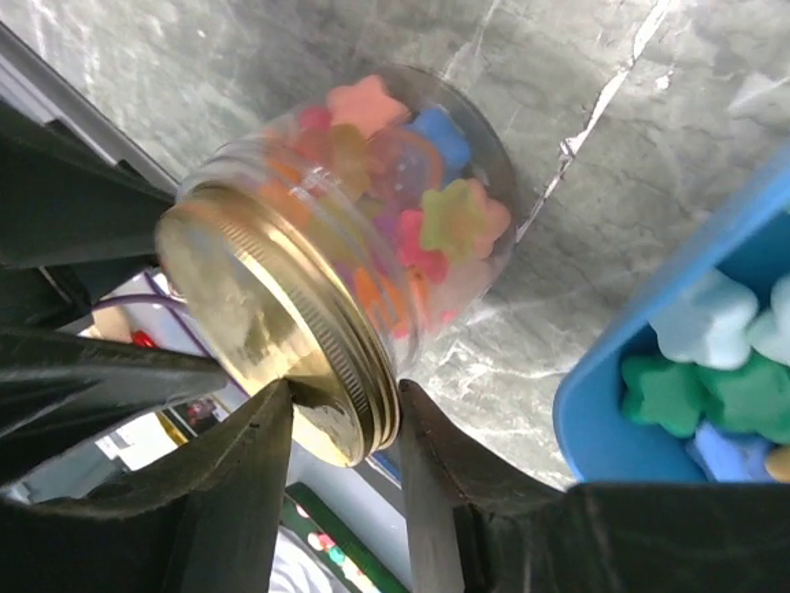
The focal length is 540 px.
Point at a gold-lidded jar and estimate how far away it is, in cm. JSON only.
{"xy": [286, 259], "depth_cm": 11.5}
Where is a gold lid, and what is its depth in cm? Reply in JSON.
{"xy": [271, 304], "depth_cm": 12.0}
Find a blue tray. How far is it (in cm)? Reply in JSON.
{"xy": [635, 455], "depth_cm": 14.1}
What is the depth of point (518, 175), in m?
0.148
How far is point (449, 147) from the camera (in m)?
0.139
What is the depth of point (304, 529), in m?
0.674
